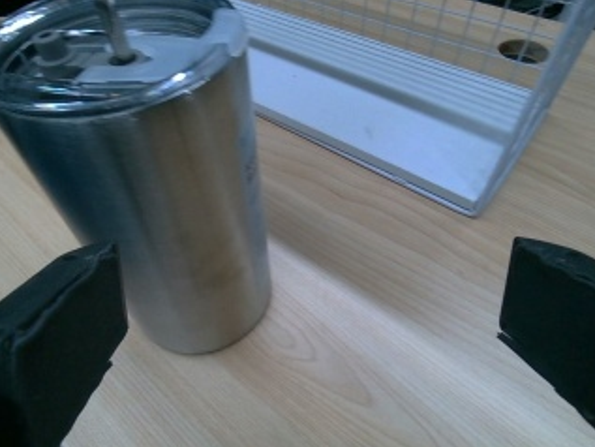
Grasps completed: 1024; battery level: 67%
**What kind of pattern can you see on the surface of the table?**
The table has a light wood grain pattern with fine streaks.

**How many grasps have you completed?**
1024 grasps

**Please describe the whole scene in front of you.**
A stainless steel tumbler with a clear lid and a straw stands on a light wooden table. Behind it is a white rack with wire mesh, and there is a round hole in the tabletop near the back. Two dark gripper fingers show at the left and right edges.

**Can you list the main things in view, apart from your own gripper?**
A metal tumbler with a straw, a white wire rack, a wooden table

**Who's farther from the camera here, the spot at pixel (x=121, y=168) or the spot at pixel (x=173, y=357)? Use a full sentence.**
Checking the spot at pixel (x=121, y=168) against the spot at pixel (x=173, y=357), the farther from the camera turns out to be the spot at pixel (x=173, y=357).

**how far is it the spot at pixel (x=132, y=106) to the tumbler seen at (x=151, y=175)
Use a full sentence.**
The tumbler seen at (x=151, y=175) lies at a distance from the spot at pixel (x=132, y=106) of about 1.0 inches.

**How far from the camera would you say the spot at pixel (x=132, y=106) is? Use a full sentence.**
The spot at pixel (x=132, y=106) has a depth from the camera of 4.4 inches.

**How far back from the lens is the tumbler seen at (x=151, y=175)? Use a full sentence.**
From where the picture was taken, the tumbler seen at (x=151, y=175) is about 5.2 inches away.

